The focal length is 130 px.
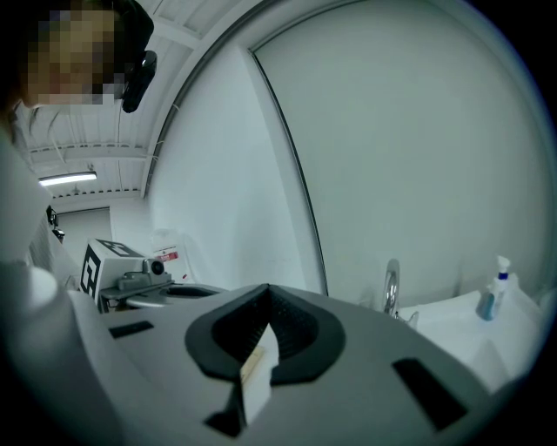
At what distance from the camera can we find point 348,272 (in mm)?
468

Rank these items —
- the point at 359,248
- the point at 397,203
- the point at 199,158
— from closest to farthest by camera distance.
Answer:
the point at 397,203
the point at 359,248
the point at 199,158

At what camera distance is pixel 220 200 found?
0.630 m

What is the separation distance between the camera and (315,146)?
1.565 ft

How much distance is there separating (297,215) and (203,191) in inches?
23.52

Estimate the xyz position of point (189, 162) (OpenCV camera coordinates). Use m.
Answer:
(-0.640, -0.437, 0.807)

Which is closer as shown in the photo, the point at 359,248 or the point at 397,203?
the point at 397,203

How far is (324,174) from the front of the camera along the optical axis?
0.477 m

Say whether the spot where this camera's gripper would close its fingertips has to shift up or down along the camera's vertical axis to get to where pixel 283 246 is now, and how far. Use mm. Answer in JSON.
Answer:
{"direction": "down", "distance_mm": 34}

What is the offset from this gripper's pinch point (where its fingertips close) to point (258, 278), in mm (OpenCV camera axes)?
(-74, 193, 444)

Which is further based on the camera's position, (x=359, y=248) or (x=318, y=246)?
(x=318, y=246)

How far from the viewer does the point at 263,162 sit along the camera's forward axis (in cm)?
45.7

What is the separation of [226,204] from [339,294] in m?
0.659

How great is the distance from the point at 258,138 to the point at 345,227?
0.473 m

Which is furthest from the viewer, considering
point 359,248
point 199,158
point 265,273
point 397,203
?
point 199,158

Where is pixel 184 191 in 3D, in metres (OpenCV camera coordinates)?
(-0.729, -0.244, 0.892)

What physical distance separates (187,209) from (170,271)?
1.685 ft

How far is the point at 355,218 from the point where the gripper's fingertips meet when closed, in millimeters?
443

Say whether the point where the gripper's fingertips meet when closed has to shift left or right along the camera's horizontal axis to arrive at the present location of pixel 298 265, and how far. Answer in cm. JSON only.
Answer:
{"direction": "right", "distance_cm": 7.8}

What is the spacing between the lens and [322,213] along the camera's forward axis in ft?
1.650

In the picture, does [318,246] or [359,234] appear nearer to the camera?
[359,234]

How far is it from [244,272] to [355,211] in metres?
0.548

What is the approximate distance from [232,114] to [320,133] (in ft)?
1.413

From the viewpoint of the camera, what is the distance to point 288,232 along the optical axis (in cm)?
43.7

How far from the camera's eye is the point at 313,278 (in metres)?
0.490

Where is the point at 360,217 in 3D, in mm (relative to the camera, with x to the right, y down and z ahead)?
(298, -18, 424)

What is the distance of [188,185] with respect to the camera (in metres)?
0.836
